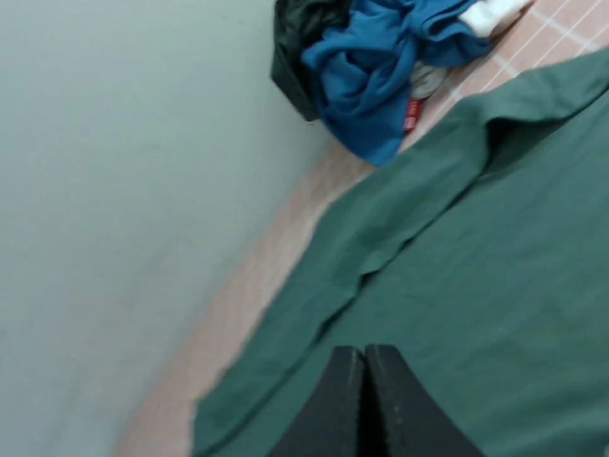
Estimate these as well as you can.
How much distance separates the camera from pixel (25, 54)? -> Around 70.9 cm.
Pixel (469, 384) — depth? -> Around 33.2 cm.
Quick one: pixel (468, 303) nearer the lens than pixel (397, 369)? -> No.
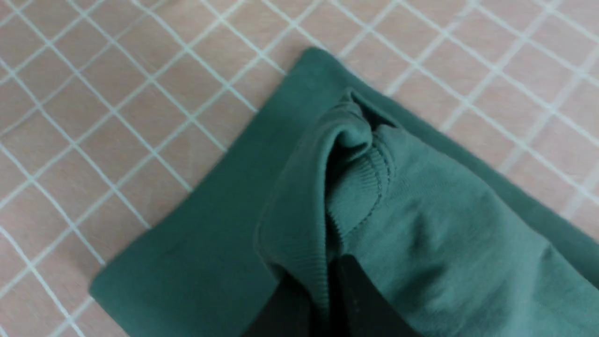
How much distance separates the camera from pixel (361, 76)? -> Around 33.7 cm.
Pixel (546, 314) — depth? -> Around 23.8 cm.
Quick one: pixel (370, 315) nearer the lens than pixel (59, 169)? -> Yes.
